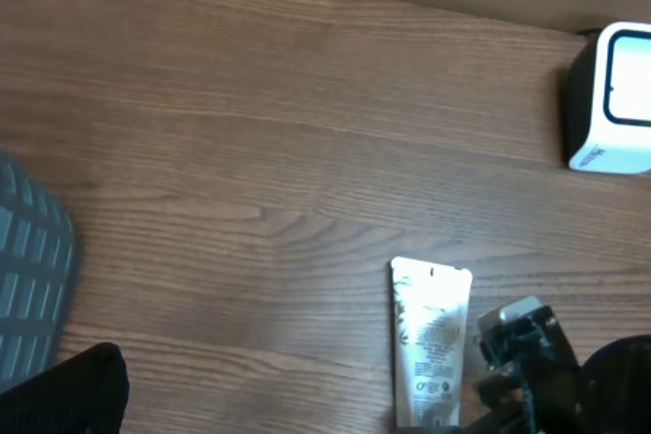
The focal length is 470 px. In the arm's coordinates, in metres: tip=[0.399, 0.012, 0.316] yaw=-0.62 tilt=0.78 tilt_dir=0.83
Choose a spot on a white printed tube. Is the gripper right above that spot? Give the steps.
White printed tube: pixel (431, 284)
Going straight down, the gripper lands at: (318, 359)
Offset right in the image ≈ 0.097 m
Offset up in the image ≈ 0.064 m
Image right, in the arm's axes = (cos(yaw), sin(yaw)) = (cos(-0.62), sin(-0.62)) = (0.814, -0.581)
Image up, in the arm's axes = (-sin(yaw), cos(yaw)) = (0.581, 0.814)
Move = offset right × image right + offset up × image up = 0.097 × (0.814, -0.581) + 0.064 × (0.581, 0.814) = (0.116, -0.004) m
Goal = tip + move = (0.399, 0.012) + (0.116, -0.004) = (0.515, 0.008) m
Length of the move = √(0.116² + (-0.004)²) = 0.116 m
Lined up (within 0.02 m)? 0.116 ≥ 0.02, so no
